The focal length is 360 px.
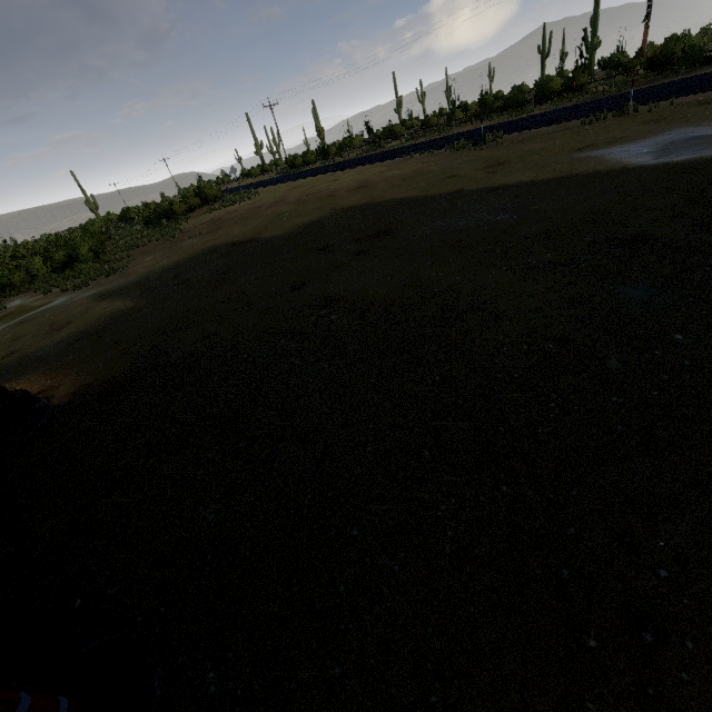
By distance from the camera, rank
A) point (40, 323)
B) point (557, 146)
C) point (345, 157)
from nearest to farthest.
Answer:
point (40, 323) → point (557, 146) → point (345, 157)

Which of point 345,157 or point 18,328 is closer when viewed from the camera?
point 18,328

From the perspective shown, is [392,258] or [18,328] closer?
[392,258]

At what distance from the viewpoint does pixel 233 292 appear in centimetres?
891

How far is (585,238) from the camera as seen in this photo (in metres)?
5.92

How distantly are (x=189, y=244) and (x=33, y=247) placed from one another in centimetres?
4346

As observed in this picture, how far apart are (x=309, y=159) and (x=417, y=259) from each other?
45.3 metres

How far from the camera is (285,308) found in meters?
6.96

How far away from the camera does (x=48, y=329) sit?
1100cm

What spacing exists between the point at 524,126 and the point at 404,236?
16.4 meters

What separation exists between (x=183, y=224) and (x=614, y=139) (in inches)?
1093

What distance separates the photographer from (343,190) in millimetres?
18875

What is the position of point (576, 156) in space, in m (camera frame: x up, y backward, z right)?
(6.24, -11.12, 6.90)

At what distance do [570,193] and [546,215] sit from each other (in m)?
1.58

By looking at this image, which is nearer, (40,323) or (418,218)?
(418,218)

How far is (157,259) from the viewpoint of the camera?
56.7 ft

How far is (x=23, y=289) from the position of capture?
68.4 feet

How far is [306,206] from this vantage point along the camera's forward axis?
18.0 meters

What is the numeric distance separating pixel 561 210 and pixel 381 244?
397 centimetres

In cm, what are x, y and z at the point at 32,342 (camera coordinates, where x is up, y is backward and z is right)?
(40, -1035, -940)

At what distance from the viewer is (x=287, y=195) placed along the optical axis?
80.4 feet

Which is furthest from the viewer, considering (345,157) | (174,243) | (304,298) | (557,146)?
(345,157)

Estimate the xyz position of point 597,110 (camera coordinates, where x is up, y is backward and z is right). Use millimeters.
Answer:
(11703, -16984, 11544)
